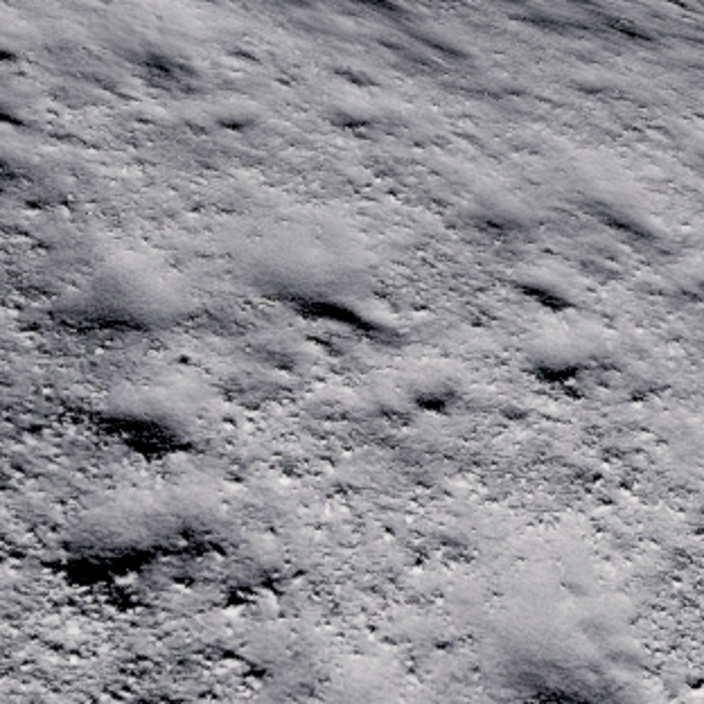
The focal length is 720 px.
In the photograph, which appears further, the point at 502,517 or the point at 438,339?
the point at 438,339

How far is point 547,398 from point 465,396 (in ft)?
2.69

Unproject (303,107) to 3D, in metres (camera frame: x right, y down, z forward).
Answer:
(-0.50, -2.93, 8.99)

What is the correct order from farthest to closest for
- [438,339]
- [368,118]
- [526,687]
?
[368,118], [438,339], [526,687]

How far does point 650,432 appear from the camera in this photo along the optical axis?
664cm

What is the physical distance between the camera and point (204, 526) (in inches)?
217

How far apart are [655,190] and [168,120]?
6.05 metres

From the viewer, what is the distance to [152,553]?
5341 millimetres

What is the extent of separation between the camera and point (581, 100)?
10351 mm

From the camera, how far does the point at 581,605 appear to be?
5.49m

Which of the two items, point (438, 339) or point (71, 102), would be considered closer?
point (438, 339)

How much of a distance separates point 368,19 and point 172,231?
18.1 ft

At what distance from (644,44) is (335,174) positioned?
745 centimetres

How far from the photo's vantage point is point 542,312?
7415 millimetres

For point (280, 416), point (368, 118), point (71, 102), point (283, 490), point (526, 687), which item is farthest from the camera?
point (368, 118)

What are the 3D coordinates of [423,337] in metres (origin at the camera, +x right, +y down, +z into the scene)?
(0.73, -0.13, 6.96)

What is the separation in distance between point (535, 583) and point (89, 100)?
22.1ft

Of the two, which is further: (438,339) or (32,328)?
(438,339)

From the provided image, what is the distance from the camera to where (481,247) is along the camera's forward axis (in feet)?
25.9

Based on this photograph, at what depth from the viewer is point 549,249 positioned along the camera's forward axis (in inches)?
318

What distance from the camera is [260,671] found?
4.96m

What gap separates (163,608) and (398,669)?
163cm

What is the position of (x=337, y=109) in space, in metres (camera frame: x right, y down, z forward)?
(-0.10, -2.96, 9.09)
